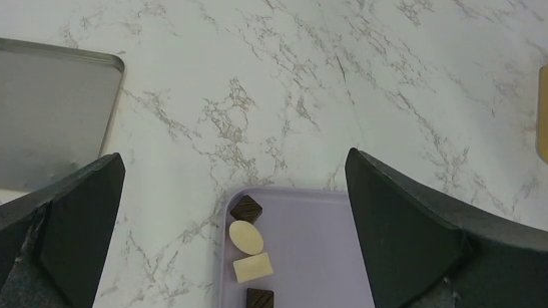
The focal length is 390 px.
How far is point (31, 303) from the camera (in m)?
0.083
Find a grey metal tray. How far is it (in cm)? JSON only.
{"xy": [21, 112], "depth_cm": 45.3}
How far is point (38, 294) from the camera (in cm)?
8.6
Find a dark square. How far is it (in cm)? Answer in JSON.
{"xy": [245, 208], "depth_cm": 41.4}
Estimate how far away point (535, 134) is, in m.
0.533
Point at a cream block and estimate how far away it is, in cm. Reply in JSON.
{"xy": [253, 267], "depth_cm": 38.4}
